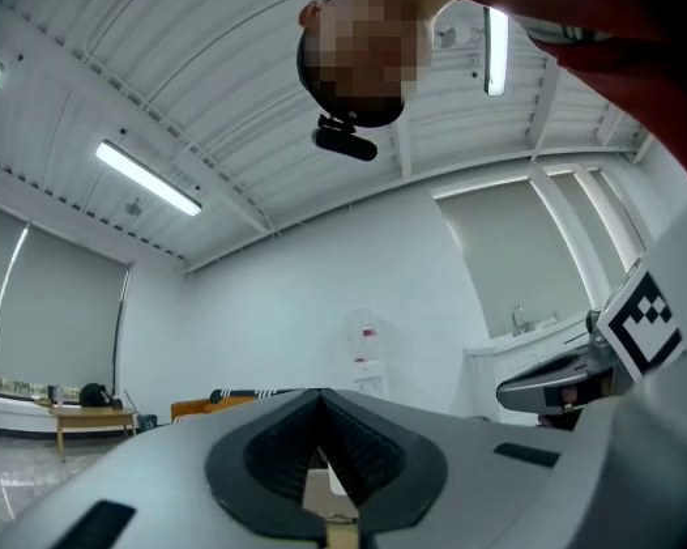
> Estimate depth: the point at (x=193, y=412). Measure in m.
1.58
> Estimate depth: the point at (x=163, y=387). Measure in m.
1.95
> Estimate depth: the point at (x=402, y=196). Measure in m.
2.38
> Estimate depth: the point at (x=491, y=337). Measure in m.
1.67
